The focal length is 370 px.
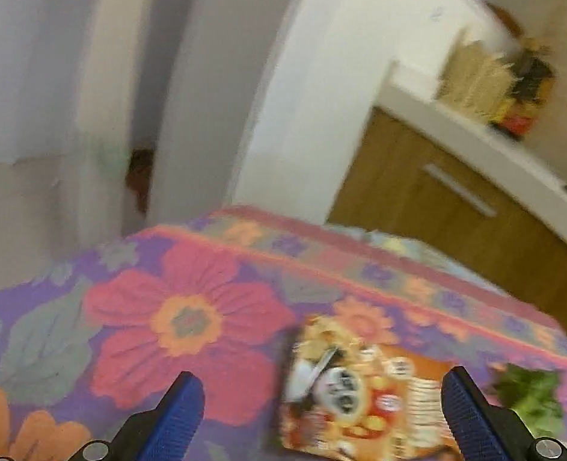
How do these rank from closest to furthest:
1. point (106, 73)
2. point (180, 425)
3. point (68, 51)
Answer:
point (180, 425)
point (106, 73)
point (68, 51)

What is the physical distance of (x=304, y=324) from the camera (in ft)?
0.708

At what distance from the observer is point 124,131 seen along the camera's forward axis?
744 millimetres

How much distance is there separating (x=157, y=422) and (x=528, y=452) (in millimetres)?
90

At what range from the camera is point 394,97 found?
60.8cm

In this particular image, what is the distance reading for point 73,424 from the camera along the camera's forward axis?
13.8 cm

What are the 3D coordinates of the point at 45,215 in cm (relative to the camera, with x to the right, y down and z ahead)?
(-94.0, -8.9, 124.5)

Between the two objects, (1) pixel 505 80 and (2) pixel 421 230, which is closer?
(2) pixel 421 230

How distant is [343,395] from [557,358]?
254 mm

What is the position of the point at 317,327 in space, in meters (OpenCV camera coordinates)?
(0.019, 0.056, 0.209)

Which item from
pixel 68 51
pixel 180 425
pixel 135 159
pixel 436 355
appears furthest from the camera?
pixel 135 159

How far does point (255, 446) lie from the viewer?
0.514 feet

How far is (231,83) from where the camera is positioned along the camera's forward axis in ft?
1.782

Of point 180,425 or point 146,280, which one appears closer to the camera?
point 180,425

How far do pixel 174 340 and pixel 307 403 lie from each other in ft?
0.270

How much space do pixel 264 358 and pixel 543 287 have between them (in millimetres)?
467

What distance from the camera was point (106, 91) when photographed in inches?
25.78

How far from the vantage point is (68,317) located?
0.186 metres

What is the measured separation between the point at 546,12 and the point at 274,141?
97.2 centimetres

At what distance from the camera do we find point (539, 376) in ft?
0.658

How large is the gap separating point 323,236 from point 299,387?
16.9 centimetres

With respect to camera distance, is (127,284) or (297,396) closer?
(297,396)

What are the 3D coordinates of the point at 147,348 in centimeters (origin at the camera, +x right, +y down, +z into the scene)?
(-7.7, 6.2, 18.7)
